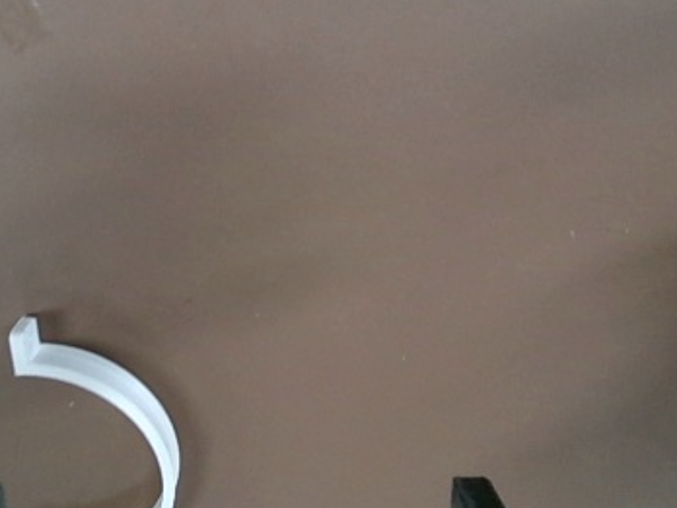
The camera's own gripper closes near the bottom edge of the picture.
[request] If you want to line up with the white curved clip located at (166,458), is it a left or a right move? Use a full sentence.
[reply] Compared with the jaws, the white curved clip located at (166,458) is off to the left.
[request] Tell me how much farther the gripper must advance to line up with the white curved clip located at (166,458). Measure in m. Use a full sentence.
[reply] The remaining forward travel before the fingers are even with the white curved clip located at (166,458) is 0.266 meters.
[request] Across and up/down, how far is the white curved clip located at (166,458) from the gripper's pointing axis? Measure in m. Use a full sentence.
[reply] Aligning the claw with the white curved clip located at (166,458) in the gripper's frame takes 0.057 meters to the left and 0.104 meters down.
